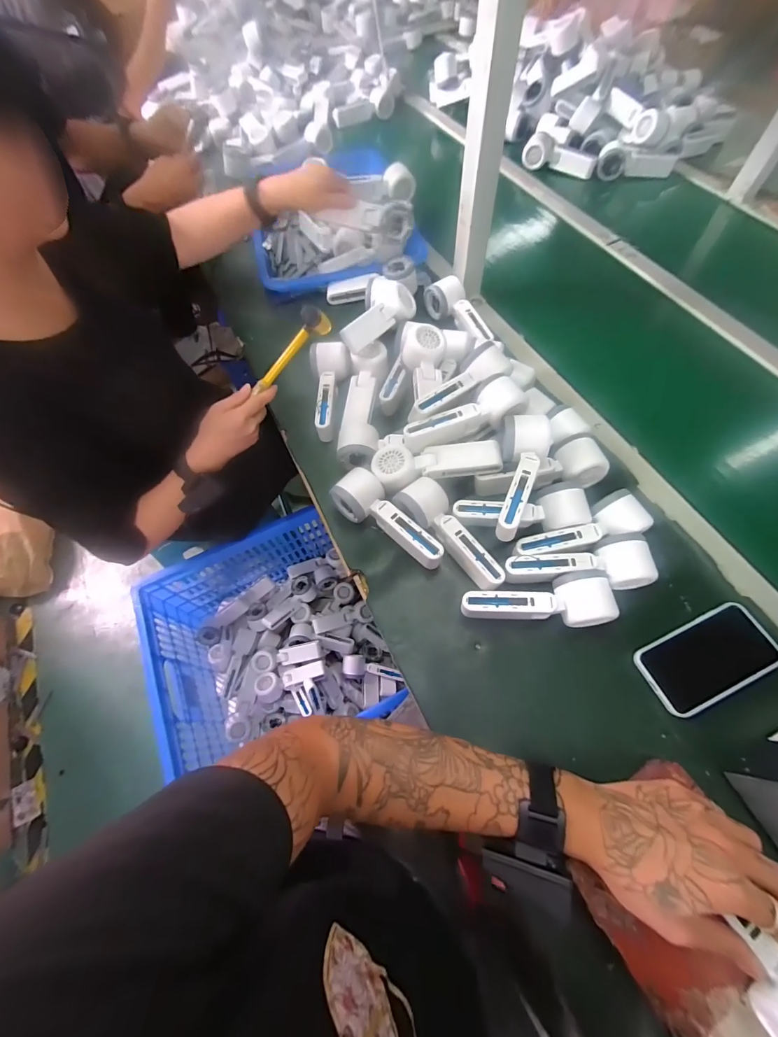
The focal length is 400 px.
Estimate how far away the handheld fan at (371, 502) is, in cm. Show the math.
Endpoints: (345, 475), (435, 569)
Physical size ≈ 16.8 cm
Size in pixels = √((435 - 345)² + (569 - 475)²) = 130 px
Depth = focal length · physical size / size in pixels = 400 · 16.8 / 130 = 51.7 cm
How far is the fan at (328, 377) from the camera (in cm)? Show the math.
Endpoints: (323, 340), (330, 442)
Physical size ≈ 15.6 cm
Size in pixels = √((330 - 323)² + (442 - 340)²) = 102 px
Depth = focal length · physical size / size in pixels = 400 · 15.6 / 102 = 61.2 cm
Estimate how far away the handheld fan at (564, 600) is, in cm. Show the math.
Endpoints: (461, 614), (614, 596)
Physical size ≈ 17.8 cm
Size in pixels = √((614 - 461)² + (614 - 596)²) = 154 px
Depth = focal length · physical size / size in pixels = 400 · 17.8 / 154 = 46.2 cm
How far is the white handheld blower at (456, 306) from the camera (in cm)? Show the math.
Endpoints: (440, 279), (480, 342)
Physical size ≈ 13.0 cm
Size in pixels = √((480 - 440)² + (342 - 279)²) = 75 px
Depth = focal length · physical size / size in pixels = 400 · 13.0 / 75 = 69.3 cm
